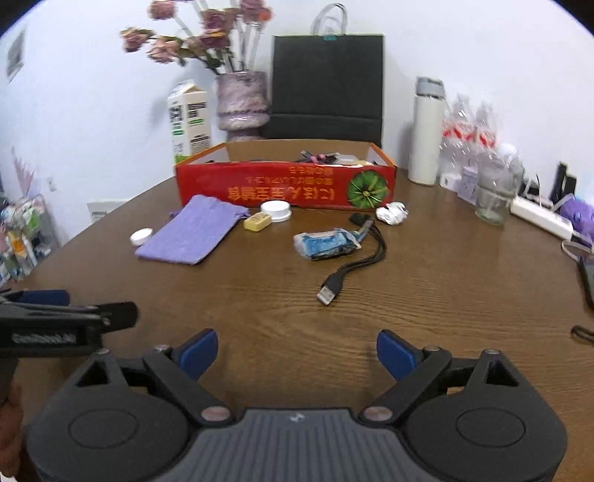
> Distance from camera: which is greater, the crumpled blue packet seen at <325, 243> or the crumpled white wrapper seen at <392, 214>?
The crumpled white wrapper is the farther one.
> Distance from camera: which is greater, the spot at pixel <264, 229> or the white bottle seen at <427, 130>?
The white bottle seen at <427, 130> is the farther one.
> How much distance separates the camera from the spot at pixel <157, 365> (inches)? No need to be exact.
Around 3 in.
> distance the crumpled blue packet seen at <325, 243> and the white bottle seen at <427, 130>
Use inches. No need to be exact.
Around 15 in, point to point.
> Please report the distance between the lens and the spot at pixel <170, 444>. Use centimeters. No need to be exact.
Looks like 4 cm.
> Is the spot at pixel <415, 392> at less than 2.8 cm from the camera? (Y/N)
N
